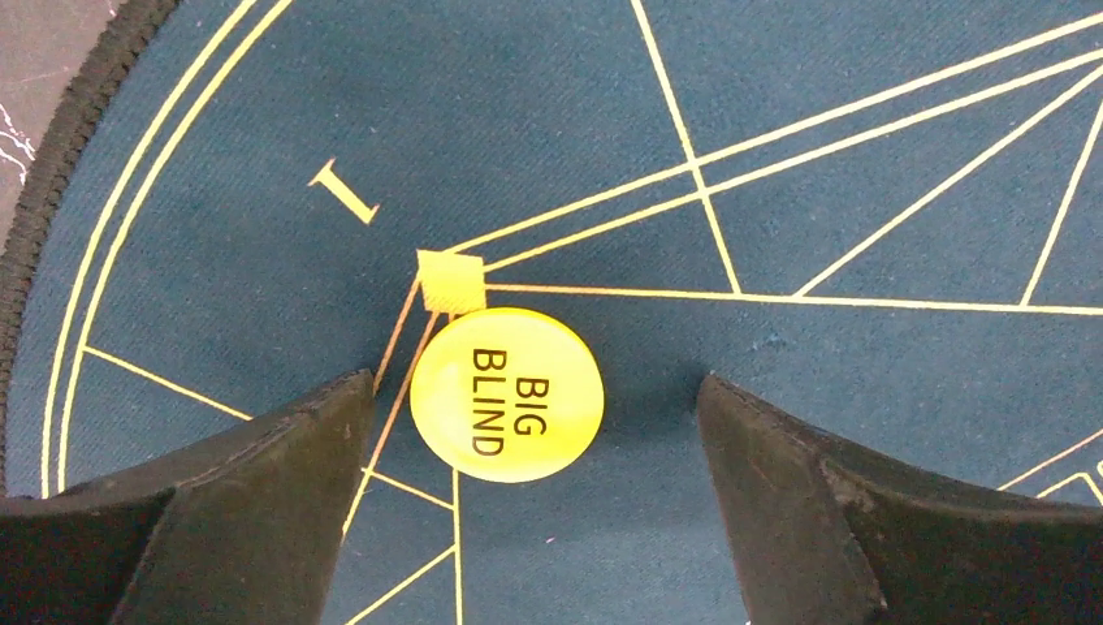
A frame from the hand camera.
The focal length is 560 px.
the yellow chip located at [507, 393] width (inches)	2.0
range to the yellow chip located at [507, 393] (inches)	5.7
